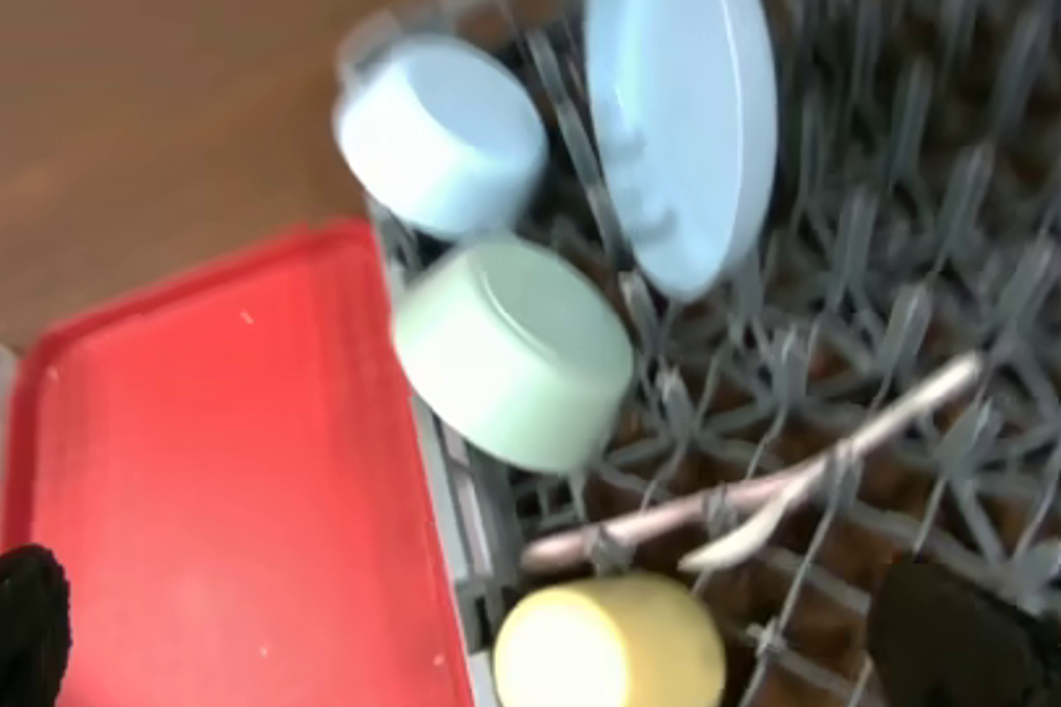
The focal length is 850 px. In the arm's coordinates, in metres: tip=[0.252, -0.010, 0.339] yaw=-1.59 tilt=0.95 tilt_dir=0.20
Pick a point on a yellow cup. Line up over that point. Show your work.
Yellow cup: pixel (606, 661)
Spot straight below the gripper: (674, 685)
Offset right in the picture: about -0.021 m
Offset up in the picture: about 0.008 m
Picture right, in the arm's axes = (cos(yaw), sin(yaw)) = (cos(-1.59), sin(-1.59)) = (-0.019, -1.000)
Picture up, in the arm's axes = (-sin(yaw), cos(yaw)) = (1.000, -0.019)
Move = offset right * picture right + offset up * picture up = -0.021 * (-0.019, -1.000) + 0.008 * (1.000, -0.019) = (0.008, 0.021) m
Goal = tip + move = (0.252, -0.010) + (0.008, 0.021) = (0.260, 0.011) m
Distance to move = sqrt(0.008^2 + 0.021^2) = 0.022 m
Already lined up (within 0.02 m)? 0.022 >= 0.02, so no
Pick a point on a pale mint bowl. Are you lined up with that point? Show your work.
Pale mint bowl: pixel (514, 345)
Spot straight below the gripper: (674, 685)
Offset right in the picture: about -0.048 m
Offset up in the picture: about 0.129 m
Picture right, in the arm's axes = (cos(yaw), sin(yaw)) = (cos(-1.59), sin(-1.59)) = (-0.019, -1.000)
Picture up, in the arm's axes = (-sin(yaw), cos(yaw)) = (1.000, -0.019)
Move = offset right * picture right + offset up * picture up = -0.048 * (-0.019, -1.000) + 0.129 * (1.000, -0.019) = (0.130, 0.046) m
Goal = tip + move = (0.252, -0.010) + (0.130, 0.046) = (0.382, 0.036) m
Distance to move = sqrt(0.130^2 + 0.046^2) = 0.138 m
Lined up (within 0.02 m)? 0.138 >= 0.02, so no
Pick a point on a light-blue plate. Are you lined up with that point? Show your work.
Light-blue plate: pixel (686, 74)
Spot straight below the gripper: (674, 685)
Offset right in the picture: about 0.038 m
Offset up in the picture: about 0.276 m
Picture right, in the arm's axes = (cos(yaw), sin(yaw)) = (cos(-1.59), sin(-1.59)) = (-0.019, -1.000)
Picture up, in the arm's axes = (-sin(yaw), cos(yaw)) = (1.000, -0.019)
Move = offset right * picture right + offset up * picture up = 0.038 * (-0.019, -1.000) + 0.276 * (1.000, -0.019) = (0.275, -0.043) m
Goal = tip + move = (0.252, -0.010) + (0.275, -0.043) = (0.527, -0.053) m
Distance to move = sqrt(0.275^2 + (-0.043)^2) = 0.278 m
Lined up (within 0.02 m)? 0.278 >= 0.02, so no
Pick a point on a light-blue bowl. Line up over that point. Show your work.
Light-blue bowl: pixel (441, 142)
Spot straight below the gripper: (674, 685)
Offset right in the picture: about -0.087 m
Offset up in the picture: about 0.250 m
Picture right, in the arm's axes = (cos(yaw), sin(yaw)) = (cos(-1.59), sin(-1.59)) = (-0.019, -1.000)
Picture up, in the arm's axes = (-sin(yaw), cos(yaw)) = (1.000, -0.019)
Move = offset right * picture right + offset up * picture up = -0.087 * (-0.019, -1.000) + 0.250 * (1.000, -0.019) = (0.252, 0.082) m
Goal = tip + move = (0.252, -0.010) + (0.252, 0.082) = (0.504, 0.072) m
Distance to move = sqrt(0.252^2 + 0.082^2) = 0.265 m
Already lined up (within 0.02 m)? 0.265 >= 0.02, so no
